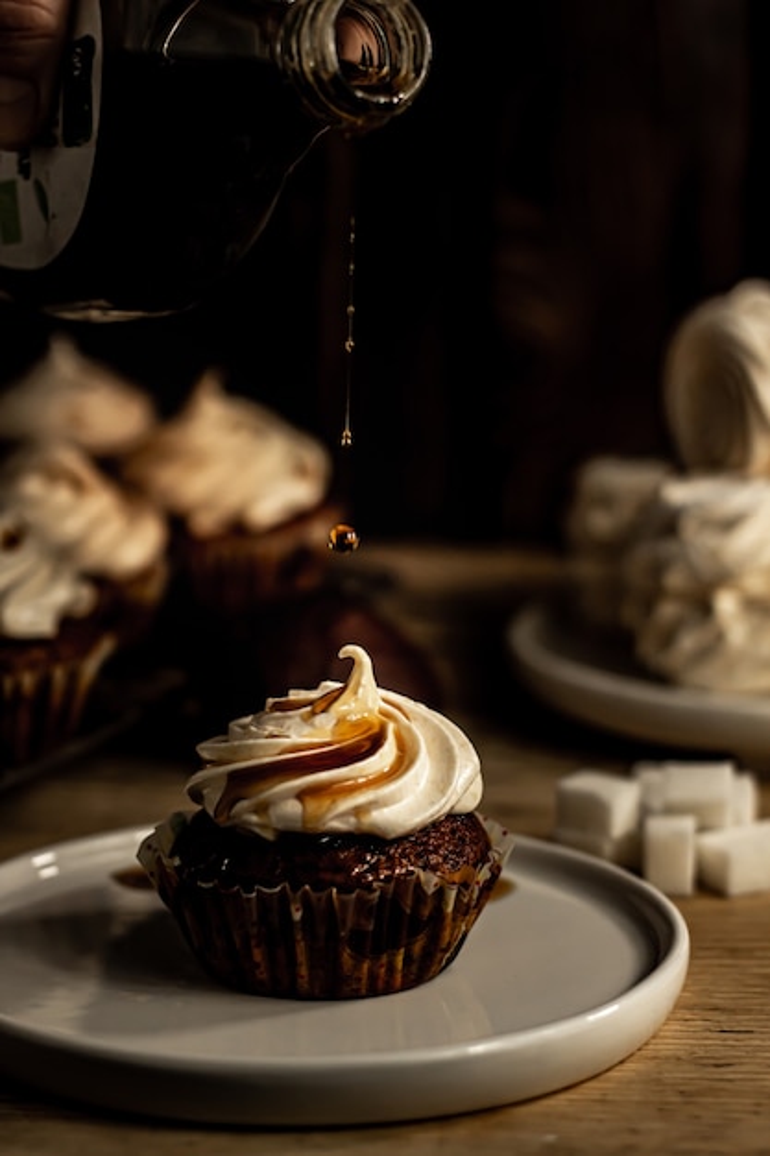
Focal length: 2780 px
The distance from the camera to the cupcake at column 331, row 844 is 506 mm.
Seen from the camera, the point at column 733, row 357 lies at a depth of 749 mm.
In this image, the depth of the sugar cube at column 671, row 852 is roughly 607 mm.
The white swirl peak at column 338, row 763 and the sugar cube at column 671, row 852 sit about 124 mm from each other.
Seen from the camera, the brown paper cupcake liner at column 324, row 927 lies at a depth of 503 mm.
